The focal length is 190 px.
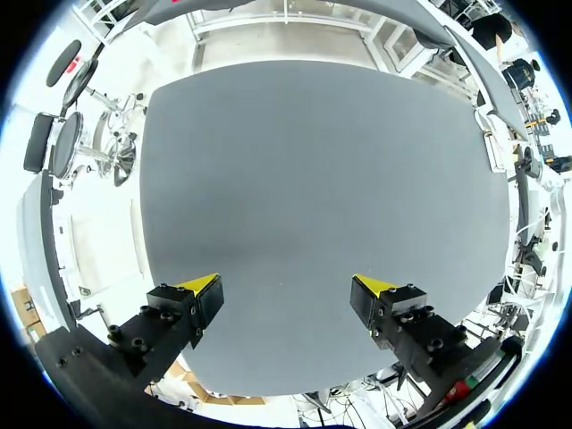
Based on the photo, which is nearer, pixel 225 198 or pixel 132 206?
pixel 225 198

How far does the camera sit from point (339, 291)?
289 mm

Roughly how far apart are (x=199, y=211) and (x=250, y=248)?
0.098 meters

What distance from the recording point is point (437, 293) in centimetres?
30.6

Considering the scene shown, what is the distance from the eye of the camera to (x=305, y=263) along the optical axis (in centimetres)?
28.5

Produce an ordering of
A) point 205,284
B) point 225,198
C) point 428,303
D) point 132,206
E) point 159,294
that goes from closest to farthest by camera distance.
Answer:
point 159,294 < point 205,284 < point 225,198 < point 428,303 < point 132,206

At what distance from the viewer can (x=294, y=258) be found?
11.17 inches

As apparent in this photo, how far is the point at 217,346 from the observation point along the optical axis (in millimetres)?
273

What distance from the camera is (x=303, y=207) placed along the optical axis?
0.285 m

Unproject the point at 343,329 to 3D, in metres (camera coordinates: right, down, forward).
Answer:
(0.107, 0.215, 0.290)

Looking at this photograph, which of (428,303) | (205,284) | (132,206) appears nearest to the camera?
(205,284)

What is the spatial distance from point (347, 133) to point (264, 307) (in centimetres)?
32.0

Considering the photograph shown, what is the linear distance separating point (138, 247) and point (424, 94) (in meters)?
1.657

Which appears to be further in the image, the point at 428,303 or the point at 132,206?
the point at 132,206

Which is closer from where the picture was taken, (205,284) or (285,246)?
(205,284)

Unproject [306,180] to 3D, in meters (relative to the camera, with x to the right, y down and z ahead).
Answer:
(0.031, -0.050, 0.285)

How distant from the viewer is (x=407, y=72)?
0.843 meters

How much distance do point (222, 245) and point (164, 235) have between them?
0.107m

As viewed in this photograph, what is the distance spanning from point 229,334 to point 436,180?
20.07 inches

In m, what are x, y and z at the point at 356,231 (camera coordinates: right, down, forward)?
(0.114, 0.031, 0.291)

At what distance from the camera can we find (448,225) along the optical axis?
30.7 cm

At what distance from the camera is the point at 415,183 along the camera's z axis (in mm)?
300

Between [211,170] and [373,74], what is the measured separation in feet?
1.268
